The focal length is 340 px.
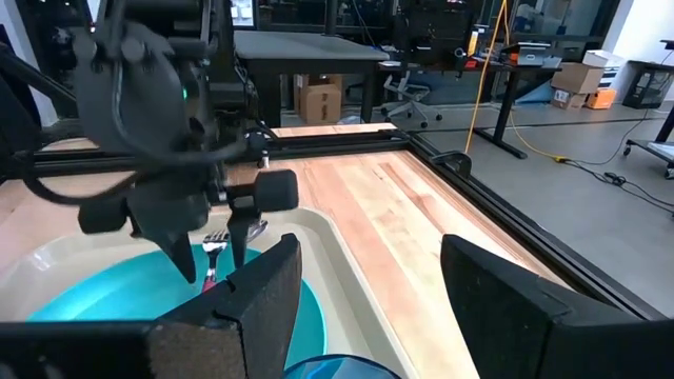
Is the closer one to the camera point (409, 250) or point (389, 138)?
point (409, 250)

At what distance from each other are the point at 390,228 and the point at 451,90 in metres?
3.866

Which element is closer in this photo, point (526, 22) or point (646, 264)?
point (646, 264)

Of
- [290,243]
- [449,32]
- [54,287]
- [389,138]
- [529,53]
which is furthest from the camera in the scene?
[529,53]

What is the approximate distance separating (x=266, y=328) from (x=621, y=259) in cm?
237.0

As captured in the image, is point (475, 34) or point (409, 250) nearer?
point (409, 250)

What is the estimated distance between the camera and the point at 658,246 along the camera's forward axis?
6.455 ft

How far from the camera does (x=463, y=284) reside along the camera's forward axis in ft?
0.290

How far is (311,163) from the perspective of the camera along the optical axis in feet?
2.202

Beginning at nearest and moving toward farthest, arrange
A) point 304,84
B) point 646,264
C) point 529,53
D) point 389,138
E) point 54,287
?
1. point 54,287
2. point 389,138
3. point 646,264
4. point 529,53
5. point 304,84

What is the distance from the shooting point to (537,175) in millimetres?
2739

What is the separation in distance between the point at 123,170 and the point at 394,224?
1.574ft

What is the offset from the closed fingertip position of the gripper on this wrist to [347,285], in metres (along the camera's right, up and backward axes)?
(-0.008, -0.088, -0.268)

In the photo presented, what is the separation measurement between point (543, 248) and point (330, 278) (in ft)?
0.917

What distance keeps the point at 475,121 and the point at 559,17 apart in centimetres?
238.3

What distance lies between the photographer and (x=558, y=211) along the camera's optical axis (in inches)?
89.54

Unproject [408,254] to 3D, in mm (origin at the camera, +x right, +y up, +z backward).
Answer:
(82, -84, -442)

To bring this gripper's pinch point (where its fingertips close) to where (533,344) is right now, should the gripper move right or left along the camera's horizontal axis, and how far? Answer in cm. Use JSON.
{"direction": "right", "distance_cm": 2.4}

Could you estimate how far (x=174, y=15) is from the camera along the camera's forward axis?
205 mm

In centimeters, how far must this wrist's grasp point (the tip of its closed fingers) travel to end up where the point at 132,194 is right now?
20.5

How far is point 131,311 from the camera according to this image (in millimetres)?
325

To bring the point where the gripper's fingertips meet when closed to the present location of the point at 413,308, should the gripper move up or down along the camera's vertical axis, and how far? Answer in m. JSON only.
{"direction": "down", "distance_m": 0.108}

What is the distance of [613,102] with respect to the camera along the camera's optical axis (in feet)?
15.639

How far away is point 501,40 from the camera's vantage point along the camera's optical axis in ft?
9.107

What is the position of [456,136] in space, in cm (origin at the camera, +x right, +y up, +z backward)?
(112.2, 53.1, -341.3)

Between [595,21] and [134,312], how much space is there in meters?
6.327

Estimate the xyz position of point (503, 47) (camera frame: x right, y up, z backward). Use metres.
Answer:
(1.267, 1.125, -2.696)
